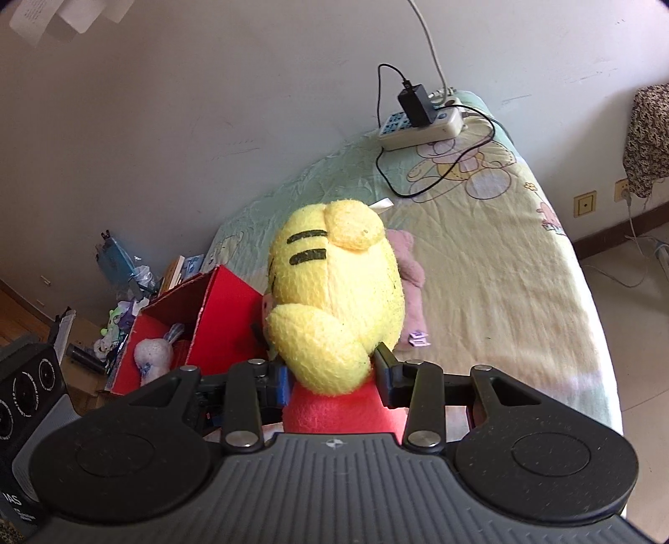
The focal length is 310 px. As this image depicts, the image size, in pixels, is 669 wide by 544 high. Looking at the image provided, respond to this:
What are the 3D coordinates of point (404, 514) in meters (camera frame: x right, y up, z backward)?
(0.011, -0.039, -0.038)

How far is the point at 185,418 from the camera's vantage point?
6.0 centimetres

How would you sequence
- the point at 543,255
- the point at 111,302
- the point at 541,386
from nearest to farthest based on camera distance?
1. the point at 541,386
2. the point at 543,255
3. the point at 111,302

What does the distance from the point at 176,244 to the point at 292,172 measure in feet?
1.742

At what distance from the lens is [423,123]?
0.471 metres

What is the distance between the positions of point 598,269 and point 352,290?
3.916 feet

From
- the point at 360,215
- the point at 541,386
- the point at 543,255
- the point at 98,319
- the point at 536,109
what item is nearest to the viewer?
the point at 360,215

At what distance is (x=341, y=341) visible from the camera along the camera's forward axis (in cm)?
11.1

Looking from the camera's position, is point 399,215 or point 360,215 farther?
point 399,215

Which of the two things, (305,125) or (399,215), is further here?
(305,125)

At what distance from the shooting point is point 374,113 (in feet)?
2.077

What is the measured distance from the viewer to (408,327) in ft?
0.957

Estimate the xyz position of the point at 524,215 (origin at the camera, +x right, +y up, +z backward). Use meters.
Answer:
(0.219, 0.065, -0.311)

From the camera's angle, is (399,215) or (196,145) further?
(196,145)

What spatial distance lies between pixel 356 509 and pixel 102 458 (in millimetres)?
48

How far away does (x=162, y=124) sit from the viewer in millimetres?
657

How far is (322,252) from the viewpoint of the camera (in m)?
0.123

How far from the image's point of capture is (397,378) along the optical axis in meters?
0.099

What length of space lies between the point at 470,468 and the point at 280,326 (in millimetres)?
80

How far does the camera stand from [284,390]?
98 millimetres

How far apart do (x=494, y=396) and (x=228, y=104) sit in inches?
29.88

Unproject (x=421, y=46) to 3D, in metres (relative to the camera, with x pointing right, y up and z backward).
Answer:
(0.176, 0.458, -0.498)

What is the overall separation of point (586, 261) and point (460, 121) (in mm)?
866
